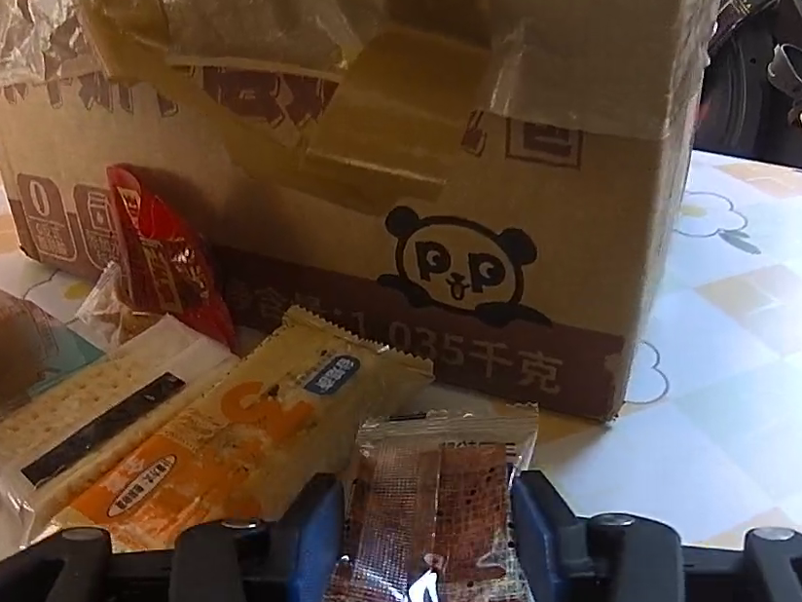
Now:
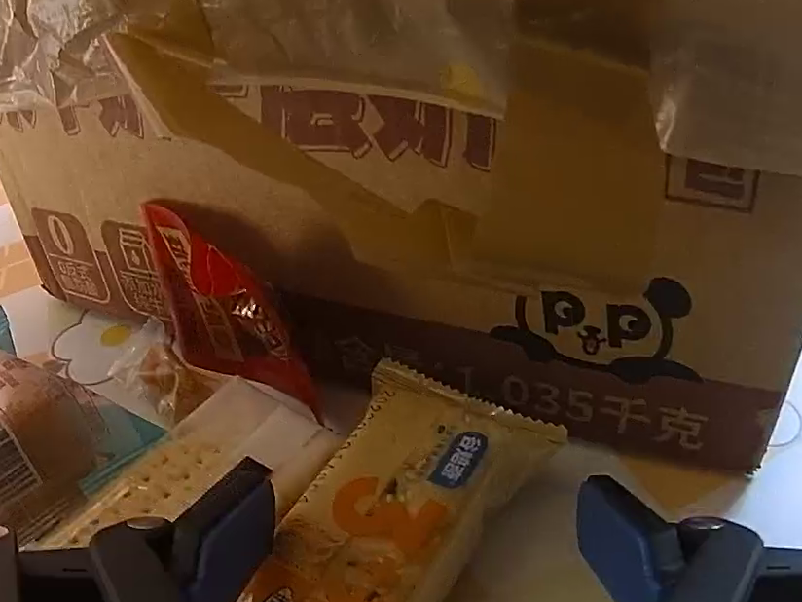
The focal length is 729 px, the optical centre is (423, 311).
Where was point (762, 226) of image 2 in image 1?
[590, 181]
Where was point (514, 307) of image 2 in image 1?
[394, 256]
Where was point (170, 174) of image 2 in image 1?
[131, 143]
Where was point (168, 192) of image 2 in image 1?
[129, 158]
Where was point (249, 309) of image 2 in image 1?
[184, 255]
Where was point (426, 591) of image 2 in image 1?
[288, 470]
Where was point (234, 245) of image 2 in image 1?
[177, 204]
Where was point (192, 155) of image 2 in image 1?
[148, 125]
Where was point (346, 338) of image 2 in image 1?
[263, 287]
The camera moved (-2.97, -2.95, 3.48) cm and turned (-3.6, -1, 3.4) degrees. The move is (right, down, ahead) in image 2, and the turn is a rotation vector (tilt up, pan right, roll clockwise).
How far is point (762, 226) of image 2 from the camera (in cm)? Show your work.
In image 1: (590, 181)
Lens distortion: too large to triangulate
Estimated depth ≈ 14.6 cm
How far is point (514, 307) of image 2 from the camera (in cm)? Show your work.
In image 1: (394, 256)
Lens distortion: small
Without the rotation = (394, 256) rotated by (3.6, 1, -3.4) degrees = (402, 211)
Shift in x = 402 - 514 = -112 px
Pixels from centre = 402 - 423 = -21 px
Depth = (focal length · move right - pixels from centre · move ahead) / shift = (729 · (-2.97) - (-21) · 3.48) / (-112) = (-2165.13 - (-73.08)) / (-112) = -2092.05 / (-112) = 18.7 cm
